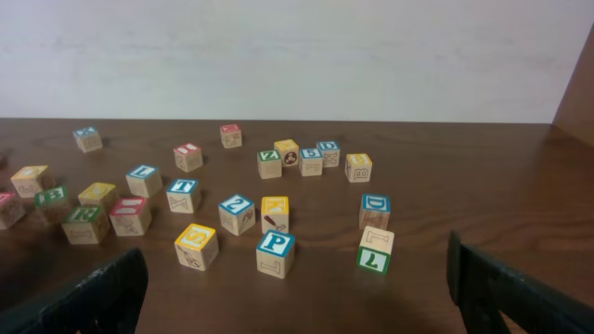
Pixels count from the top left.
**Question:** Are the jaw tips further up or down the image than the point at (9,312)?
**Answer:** up

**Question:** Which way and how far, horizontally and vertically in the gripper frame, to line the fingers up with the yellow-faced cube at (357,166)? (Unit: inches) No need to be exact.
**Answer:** right by 3 inches, then down by 4 inches

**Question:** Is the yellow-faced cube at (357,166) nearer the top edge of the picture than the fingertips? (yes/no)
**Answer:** yes

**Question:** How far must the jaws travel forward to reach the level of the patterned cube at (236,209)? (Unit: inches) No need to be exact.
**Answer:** approx. 8 inches

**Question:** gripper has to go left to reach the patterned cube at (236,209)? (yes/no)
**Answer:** yes

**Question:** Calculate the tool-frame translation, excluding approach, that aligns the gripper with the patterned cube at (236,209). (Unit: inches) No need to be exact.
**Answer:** left by 3 inches, then down by 4 inches

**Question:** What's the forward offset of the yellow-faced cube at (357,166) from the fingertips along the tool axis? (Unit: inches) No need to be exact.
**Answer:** approx. 12 inches

